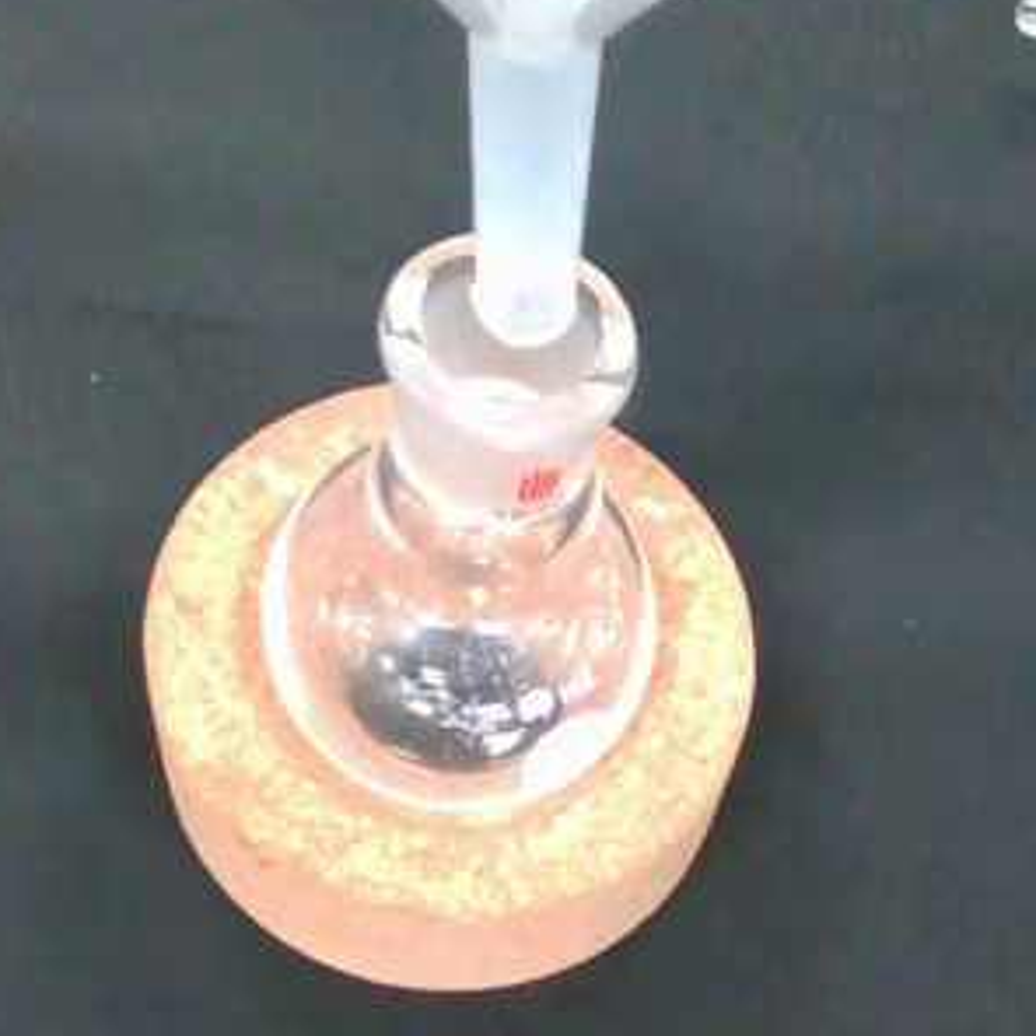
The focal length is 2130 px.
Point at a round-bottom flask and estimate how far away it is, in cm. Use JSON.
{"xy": [453, 586], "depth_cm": 24.9}
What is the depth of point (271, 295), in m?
0.323
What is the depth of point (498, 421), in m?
0.218
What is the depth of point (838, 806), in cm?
30.6
